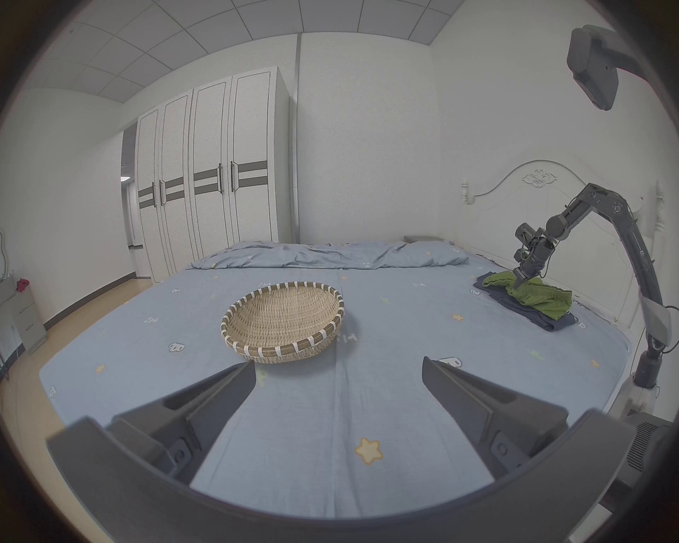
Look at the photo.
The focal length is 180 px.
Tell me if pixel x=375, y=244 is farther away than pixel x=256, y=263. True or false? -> True
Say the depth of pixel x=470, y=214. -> Approx. 4.1 feet
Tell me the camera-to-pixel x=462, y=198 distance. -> Approx. 4.3 feet
